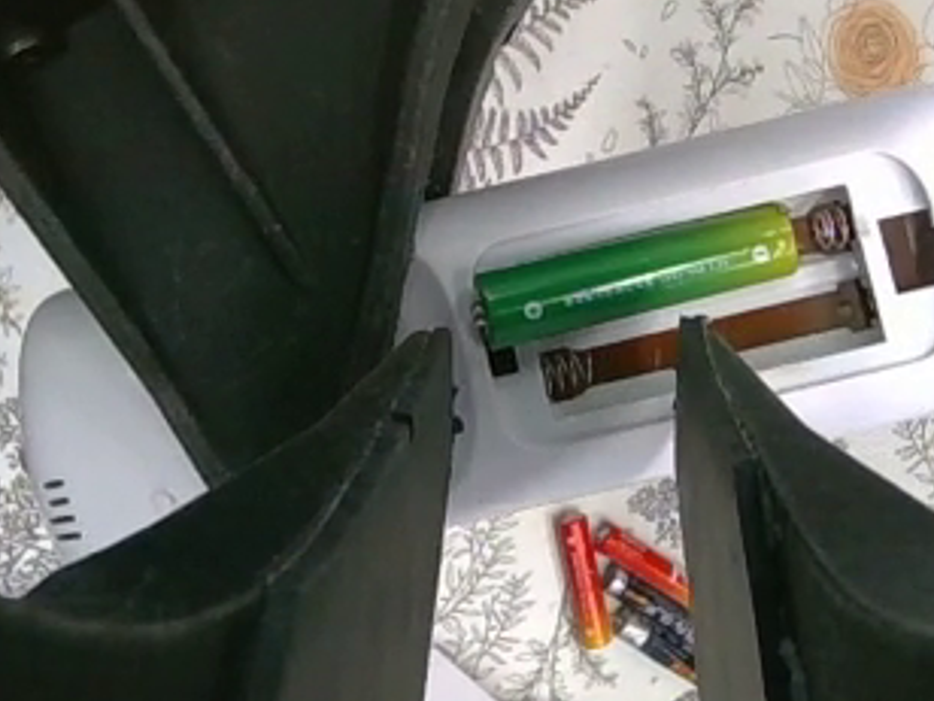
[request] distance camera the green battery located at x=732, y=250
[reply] ~156 mm
